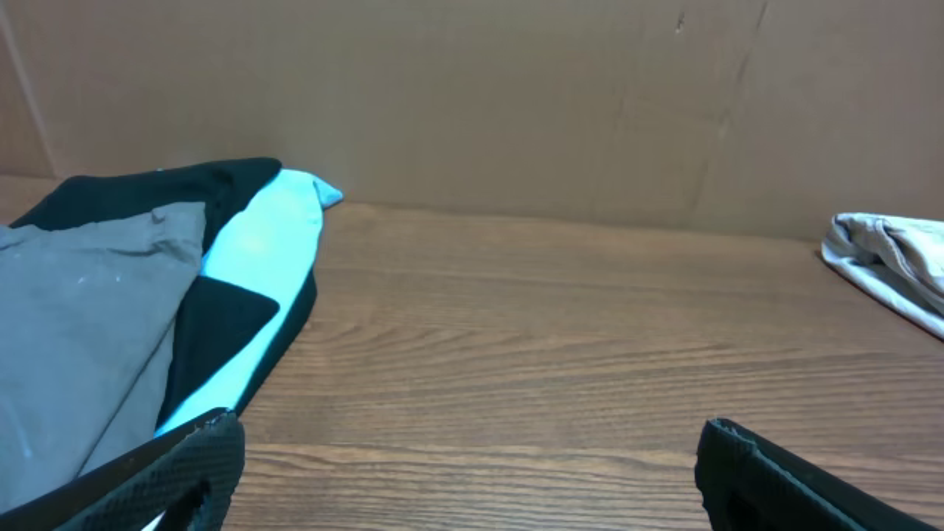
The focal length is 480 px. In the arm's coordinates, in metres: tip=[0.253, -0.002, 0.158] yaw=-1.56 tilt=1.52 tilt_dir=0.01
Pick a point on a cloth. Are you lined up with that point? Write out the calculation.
Cloth: pixel (96, 279)
Going straight down, the gripper lands: below the image
Gap right in the image ≈ -0.253 m
Gap up in the image ≈ 0.220 m
Image right, in the arm's axes = (cos(yaw), sin(yaw)) = (cos(-1.56), sin(-1.56)) = (0.011, -1.000)
Image up, in the arm's axes = (-sin(yaw), cos(yaw)) = (1.000, 0.011)
Move = gap right × image right + gap up × image up = -0.253 × (0.011, -1.000) + 0.220 × (1.000, 0.011) = (0.217, 0.255) m
Goal = tip + move = (0.253, -0.002) + (0.217, 0.255) = (0.470, 0.253) m
Distance to move = √(0.217² + 0.255²) = 0.335 m
Lined up (within 0.02 m)? 0.335 ≥ 0.02, so no
